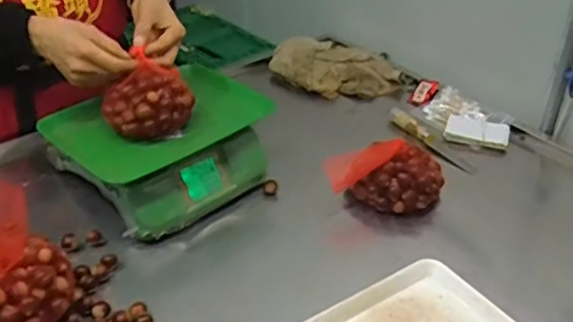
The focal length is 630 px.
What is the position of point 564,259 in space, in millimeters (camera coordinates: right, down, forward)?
(413, 147, 919)

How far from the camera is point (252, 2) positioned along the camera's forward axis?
181.9 centimetres

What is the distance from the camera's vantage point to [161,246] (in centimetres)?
86.6

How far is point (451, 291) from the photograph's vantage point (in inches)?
26.52

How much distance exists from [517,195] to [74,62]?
696 millimetres

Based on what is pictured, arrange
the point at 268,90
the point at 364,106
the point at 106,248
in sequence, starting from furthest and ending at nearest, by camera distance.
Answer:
the point at 268,90 > the point at 364,106 > the point at 106,248

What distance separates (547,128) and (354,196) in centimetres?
40.6

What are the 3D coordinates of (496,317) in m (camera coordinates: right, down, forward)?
(0.217, 0.161, 0.640)

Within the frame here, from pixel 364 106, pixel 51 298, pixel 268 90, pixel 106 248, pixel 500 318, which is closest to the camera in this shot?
pixel 500 318

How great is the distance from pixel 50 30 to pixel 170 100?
183 mm

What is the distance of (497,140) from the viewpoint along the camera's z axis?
1044 millimetres

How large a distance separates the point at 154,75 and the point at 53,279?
31.6cm

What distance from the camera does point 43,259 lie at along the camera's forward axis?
0.738 metres

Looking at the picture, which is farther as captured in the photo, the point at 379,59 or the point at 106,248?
the point at 379,59

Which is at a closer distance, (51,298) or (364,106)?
(51,298)

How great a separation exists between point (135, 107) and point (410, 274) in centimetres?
44.8

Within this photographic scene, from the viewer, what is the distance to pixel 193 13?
1791 mm

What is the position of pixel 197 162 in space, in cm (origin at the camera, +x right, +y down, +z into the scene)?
(-12.7, 0.2, 90.1)

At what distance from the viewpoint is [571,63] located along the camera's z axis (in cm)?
98.4

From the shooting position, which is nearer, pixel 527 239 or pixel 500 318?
pixel 500 318

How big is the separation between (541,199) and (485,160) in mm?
108

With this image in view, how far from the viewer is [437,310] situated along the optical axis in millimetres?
657

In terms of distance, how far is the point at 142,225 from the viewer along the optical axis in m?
0.854
